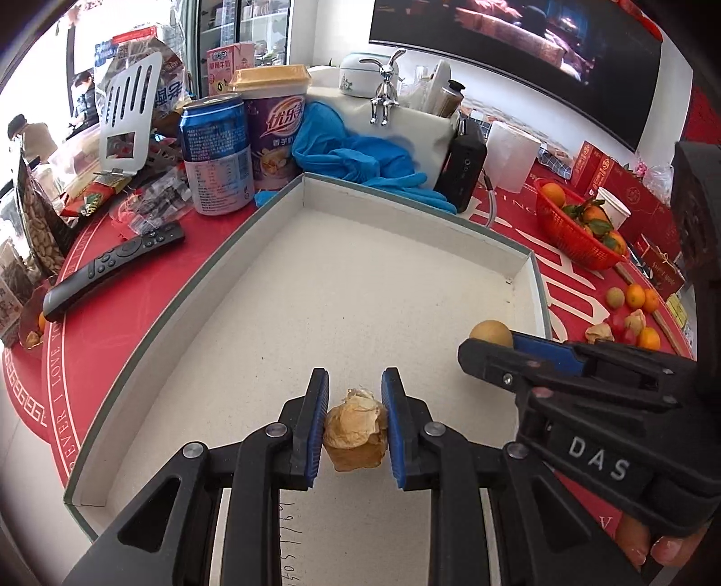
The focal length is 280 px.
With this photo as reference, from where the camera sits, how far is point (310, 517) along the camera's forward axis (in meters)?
0.096

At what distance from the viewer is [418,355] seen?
6.11 inches

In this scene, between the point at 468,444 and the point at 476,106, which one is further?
the point at 476,106

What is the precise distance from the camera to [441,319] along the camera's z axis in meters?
0.174

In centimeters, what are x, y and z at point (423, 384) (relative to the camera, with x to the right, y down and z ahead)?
(3.8, 4.2, 14.4)

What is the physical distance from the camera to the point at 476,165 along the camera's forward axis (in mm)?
223

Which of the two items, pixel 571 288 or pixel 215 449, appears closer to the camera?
pixel 215 449

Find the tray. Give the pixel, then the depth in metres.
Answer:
(518, 266), 0.194 metres

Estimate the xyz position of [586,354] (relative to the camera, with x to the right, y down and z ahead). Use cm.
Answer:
(12.6, 2.5, 10.8)

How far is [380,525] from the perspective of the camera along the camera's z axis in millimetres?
96

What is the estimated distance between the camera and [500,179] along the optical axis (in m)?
0.332

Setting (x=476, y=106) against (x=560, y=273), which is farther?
(x=476, y=106)

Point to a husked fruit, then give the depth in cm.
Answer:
[355, 433], 8.7 cm

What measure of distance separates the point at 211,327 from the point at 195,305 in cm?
1.7

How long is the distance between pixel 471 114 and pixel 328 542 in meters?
1.602

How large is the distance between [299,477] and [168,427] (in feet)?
0.317

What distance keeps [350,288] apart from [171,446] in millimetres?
143

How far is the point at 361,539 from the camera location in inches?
3.58

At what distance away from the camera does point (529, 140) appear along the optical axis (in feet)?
0.917
